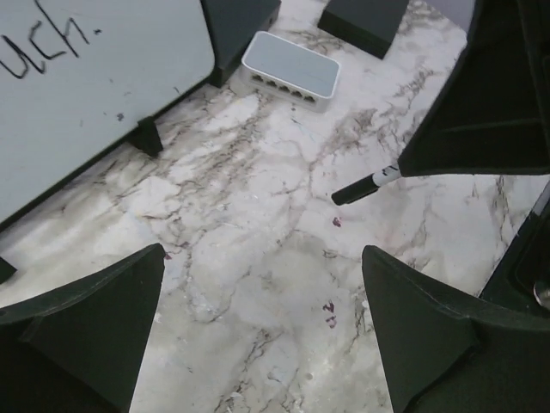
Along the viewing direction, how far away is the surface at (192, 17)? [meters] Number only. 0.280
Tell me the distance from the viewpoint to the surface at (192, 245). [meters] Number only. 0.267
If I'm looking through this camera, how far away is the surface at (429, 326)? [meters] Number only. 0.084
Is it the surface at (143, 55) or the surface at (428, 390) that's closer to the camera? surface at (428, 390)
